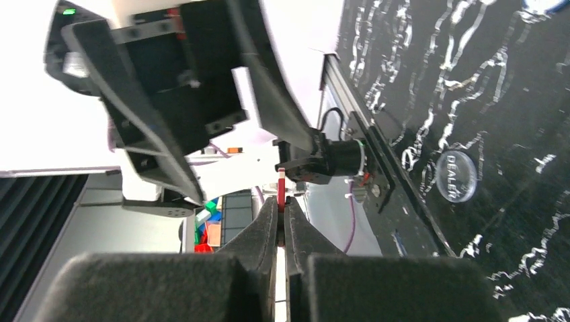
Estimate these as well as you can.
Between the spot at (481, 85) and the spot at (399, 180), the one that comes first in depth is the spot at (481, 85).
Relative to the spot at (392, 54), the spot at (15, 199) is further back by 206.0 cm.
Checking the spot at (316, 21) against the spot at (384, 205), the one with less depth is the spot at (384, 205).
Looking through the camera, the spot at (365, 133) is about 50.3 cm away.
